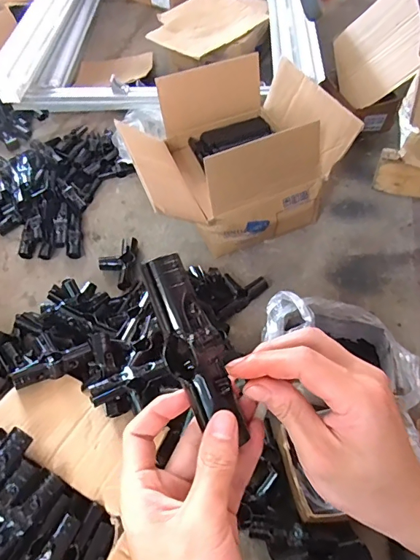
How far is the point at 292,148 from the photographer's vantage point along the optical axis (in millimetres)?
897

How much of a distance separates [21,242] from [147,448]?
89.6cm

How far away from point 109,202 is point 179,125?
27.4 cm

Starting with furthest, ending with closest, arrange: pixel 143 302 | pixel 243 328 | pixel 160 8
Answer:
1. pixel 160 8
2. pixel 243 328
3. pixel 143 302

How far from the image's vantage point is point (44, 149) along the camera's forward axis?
1163 mm

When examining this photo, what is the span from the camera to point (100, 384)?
63.6 centimetres

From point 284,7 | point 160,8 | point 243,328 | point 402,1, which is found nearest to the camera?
point 243,328

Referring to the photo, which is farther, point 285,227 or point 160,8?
point 160,8

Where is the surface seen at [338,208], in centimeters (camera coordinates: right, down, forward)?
(33.5, -18.5, 111.5)

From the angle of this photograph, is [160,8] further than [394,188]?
Yes

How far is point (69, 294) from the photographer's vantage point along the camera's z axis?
2.802ft

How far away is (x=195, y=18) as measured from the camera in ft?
4.887

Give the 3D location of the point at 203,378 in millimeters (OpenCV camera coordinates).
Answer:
(-4, 62, 273)

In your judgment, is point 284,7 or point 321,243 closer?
point 321,243

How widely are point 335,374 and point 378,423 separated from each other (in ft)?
0.113

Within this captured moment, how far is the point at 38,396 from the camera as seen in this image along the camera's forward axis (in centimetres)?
68.8

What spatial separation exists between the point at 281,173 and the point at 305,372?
73.5 cm

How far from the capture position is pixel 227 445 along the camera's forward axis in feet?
0.818

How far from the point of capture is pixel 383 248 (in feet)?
3.368

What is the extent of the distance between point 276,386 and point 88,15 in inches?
73.27

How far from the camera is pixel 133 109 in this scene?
3.954 feet

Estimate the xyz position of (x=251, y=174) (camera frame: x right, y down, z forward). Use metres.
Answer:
(0.088, -0.220, 0.894)

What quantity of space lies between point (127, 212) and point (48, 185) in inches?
8.12
